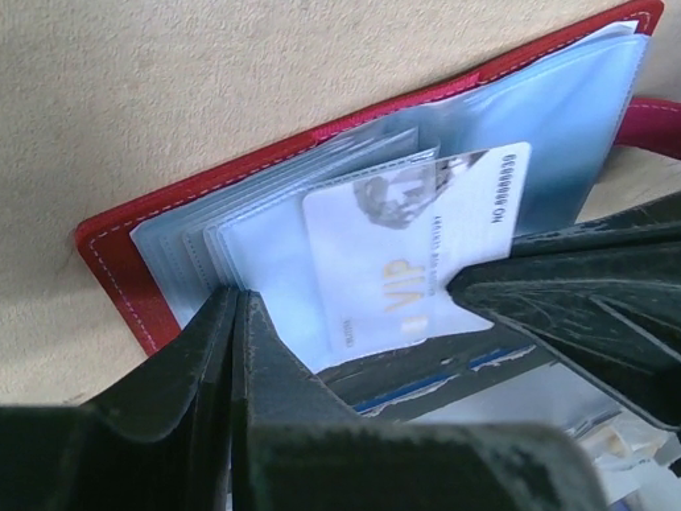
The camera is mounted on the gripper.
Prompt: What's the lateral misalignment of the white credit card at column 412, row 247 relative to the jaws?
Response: 4.7 cm right

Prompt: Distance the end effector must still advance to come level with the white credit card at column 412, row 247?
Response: 1.3 cm

